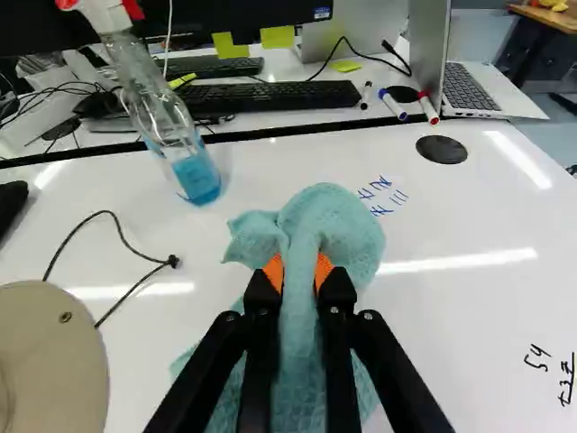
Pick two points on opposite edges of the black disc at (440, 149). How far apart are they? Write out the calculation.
Physical size ≈ 8.9 cm
Edge pixels: (417, 149), (466, 149)
Size in the image = 466 - 417 = 49 px
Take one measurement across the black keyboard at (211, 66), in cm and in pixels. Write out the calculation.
Physical size ≈ 28.6 cm
Edge pixels: (168, 69), (263, 63)
Size in the image = √((263 - 168)² + (69 - 63)²) = 95 px
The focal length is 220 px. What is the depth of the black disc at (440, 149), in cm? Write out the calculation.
Depth = focal length · physical size / size in the image = 220 · 8.9 / 49 = 40.0 cm
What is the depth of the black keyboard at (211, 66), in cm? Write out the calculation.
Depth = focal length · physical size / size in the image = 220 · 28.6 / 95 = 66.2 cm
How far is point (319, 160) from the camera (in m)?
0.40
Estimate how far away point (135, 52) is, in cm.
20.2
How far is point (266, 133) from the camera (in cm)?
46.5
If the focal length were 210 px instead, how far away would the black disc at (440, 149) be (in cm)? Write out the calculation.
Depth = focal length · physical size / size in the image = 210 · 8.9 / 49 = 38.1 cm
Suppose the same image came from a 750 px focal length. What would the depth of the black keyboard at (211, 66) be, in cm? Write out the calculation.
Depth = focal length · physical size / size in the image = 750 · 28.6 / 95 = 225.8 cm
